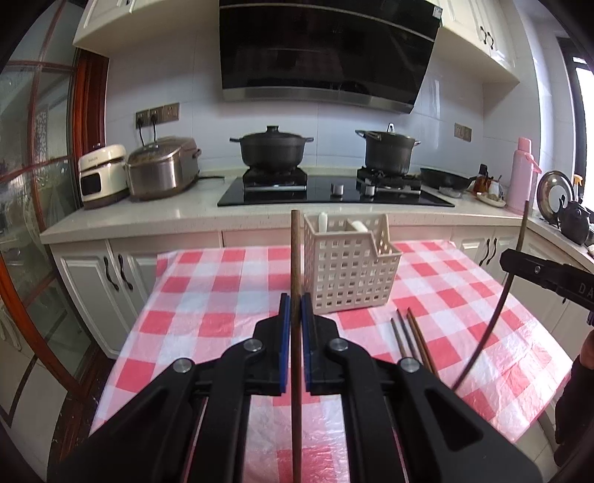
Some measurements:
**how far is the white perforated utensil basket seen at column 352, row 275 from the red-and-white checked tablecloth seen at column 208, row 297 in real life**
My estimate is 26.1 cm.

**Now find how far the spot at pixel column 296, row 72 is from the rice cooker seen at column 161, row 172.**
~65.7 cm

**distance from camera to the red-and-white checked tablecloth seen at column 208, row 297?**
The camera is 39.7 cm from the red-and-white checked tablecloth seen at column 208, row 297.

